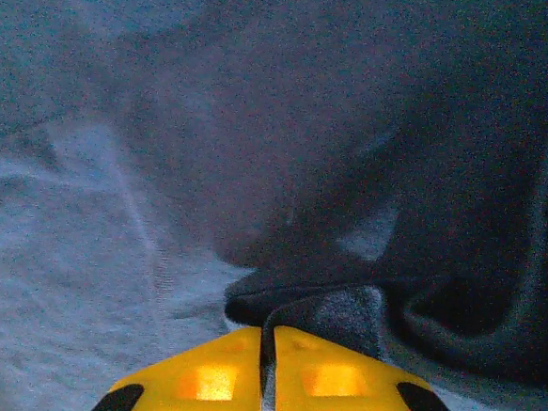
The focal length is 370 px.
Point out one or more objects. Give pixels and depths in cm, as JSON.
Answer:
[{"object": "navy cloth", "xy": [340, 314], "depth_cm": 8.5}]

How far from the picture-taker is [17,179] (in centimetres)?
11.6

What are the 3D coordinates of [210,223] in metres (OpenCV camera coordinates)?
(-0.017, 0.005, 0.095)

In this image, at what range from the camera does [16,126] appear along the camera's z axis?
104 millimetres

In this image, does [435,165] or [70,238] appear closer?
[435,165]

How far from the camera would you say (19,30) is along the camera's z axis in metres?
0.089

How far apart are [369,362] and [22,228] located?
0.126 meters

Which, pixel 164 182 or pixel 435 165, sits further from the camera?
pixel 164 182

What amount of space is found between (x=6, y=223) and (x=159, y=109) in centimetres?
9.0

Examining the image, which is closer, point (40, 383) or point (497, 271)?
point (497, 271)

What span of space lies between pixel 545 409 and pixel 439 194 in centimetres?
4.9

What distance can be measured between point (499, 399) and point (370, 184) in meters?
0.051

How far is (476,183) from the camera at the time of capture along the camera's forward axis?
0.215 feet

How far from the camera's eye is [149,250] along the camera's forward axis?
10.9 centimetres

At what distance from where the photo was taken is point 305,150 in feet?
0.253

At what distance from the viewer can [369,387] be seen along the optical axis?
64 mm

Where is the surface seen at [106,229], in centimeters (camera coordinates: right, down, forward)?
(-5.2, 0.8, 11.2)

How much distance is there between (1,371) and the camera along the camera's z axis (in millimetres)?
205
